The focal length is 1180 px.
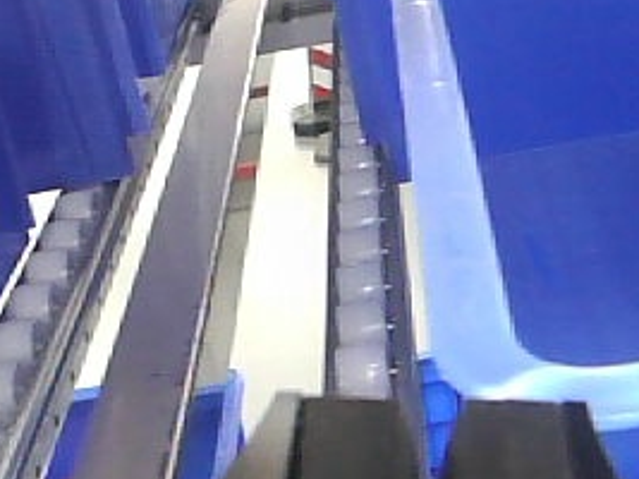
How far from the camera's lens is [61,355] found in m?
0.58

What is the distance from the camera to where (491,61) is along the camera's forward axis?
59.5cm

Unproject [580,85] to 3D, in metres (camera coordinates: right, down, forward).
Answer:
(0.135, -0.080, 0.603)

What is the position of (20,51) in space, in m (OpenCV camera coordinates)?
(-0.156, -0.098, 0.628)

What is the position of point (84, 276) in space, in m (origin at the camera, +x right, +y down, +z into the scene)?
(-0.124, 0.020, 0.637)

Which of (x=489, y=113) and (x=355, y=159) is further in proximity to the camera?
(x=355, y=159)

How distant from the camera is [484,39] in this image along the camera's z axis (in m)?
0.59

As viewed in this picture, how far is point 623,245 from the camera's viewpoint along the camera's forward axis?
1.738 ft

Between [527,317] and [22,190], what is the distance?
0.29m

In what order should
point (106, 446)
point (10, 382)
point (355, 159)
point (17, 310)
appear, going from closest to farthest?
point (106, 446) < point (10, 382) < point (17, 310) < point (355, 159)

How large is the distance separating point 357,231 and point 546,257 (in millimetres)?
116

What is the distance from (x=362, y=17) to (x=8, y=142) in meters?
0.20

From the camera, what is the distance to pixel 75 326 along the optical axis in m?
0.61

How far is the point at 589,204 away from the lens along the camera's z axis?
0.56 metres

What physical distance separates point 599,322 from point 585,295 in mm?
21

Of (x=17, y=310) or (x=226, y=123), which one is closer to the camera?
(x=17, y=310)

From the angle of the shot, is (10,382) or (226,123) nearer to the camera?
(10,382)

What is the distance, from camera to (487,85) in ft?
1.97

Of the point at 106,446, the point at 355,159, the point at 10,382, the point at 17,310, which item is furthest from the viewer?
the point at 355,159

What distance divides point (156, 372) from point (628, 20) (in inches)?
11.45

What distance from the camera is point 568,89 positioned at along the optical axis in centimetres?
60.5

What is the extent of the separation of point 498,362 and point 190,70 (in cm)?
75.2

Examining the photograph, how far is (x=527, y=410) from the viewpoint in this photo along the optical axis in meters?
0.12
